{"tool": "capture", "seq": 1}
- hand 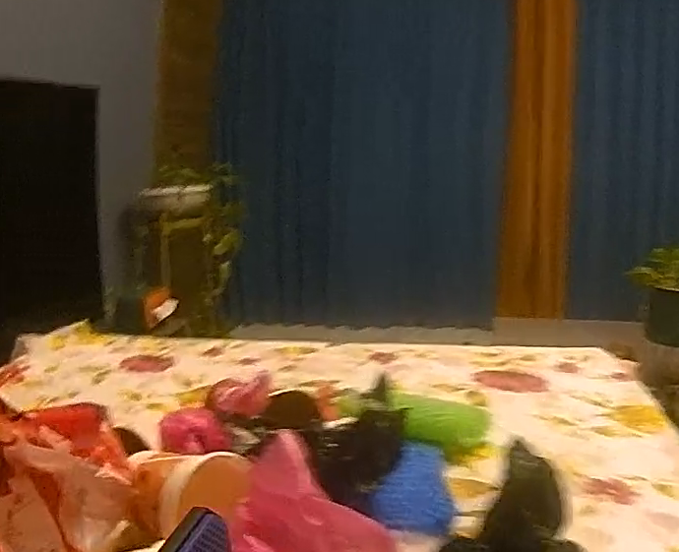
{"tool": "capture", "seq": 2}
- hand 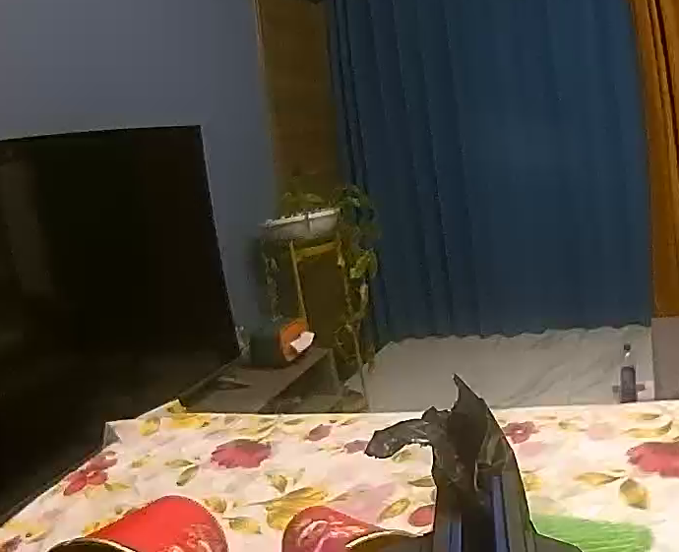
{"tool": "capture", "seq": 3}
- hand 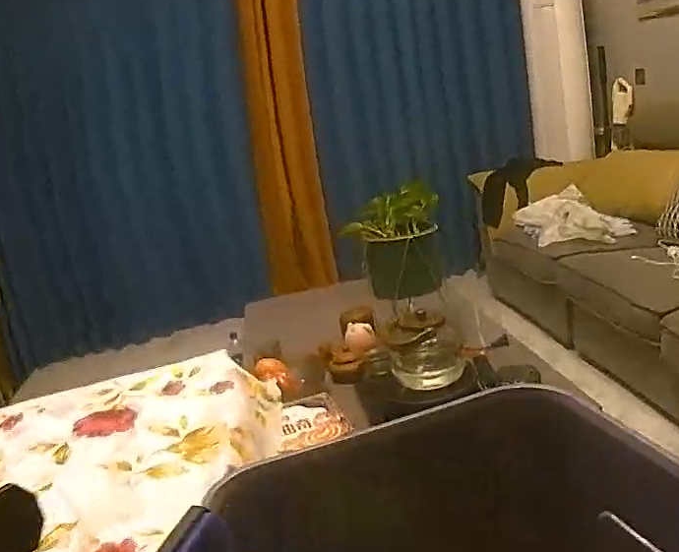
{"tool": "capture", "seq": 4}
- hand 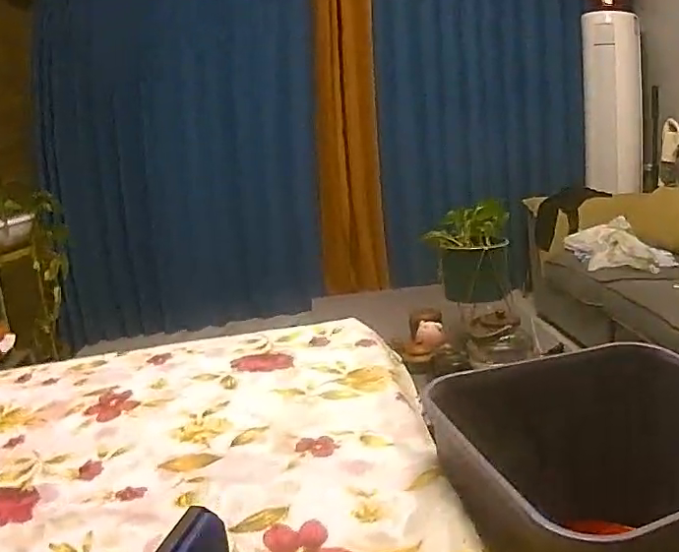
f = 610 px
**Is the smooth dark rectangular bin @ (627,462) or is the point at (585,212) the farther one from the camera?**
The point at (585,212).

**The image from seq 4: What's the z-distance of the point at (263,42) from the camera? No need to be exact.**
329 cm.

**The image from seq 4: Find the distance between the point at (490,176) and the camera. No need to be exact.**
349 cm.

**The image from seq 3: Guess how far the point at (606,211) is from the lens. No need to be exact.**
250 cm.

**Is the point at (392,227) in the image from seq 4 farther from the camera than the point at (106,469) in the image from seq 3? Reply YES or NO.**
YES.

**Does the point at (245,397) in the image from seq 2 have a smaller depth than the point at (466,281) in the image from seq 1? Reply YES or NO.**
YES.

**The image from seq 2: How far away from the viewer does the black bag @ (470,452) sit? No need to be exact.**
12 cm.

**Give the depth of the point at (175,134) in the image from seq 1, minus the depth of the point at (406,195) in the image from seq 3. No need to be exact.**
152 cm.

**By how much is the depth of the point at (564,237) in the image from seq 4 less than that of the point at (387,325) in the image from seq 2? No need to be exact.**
90 cm.

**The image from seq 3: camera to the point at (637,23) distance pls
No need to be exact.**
275 cm.

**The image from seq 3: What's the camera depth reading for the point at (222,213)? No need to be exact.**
330 cm.

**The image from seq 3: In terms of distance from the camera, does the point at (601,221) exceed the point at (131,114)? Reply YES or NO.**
NO.

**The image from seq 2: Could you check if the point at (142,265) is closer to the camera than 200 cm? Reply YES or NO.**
YES.

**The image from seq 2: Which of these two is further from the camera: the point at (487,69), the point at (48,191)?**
The point at (487,69).

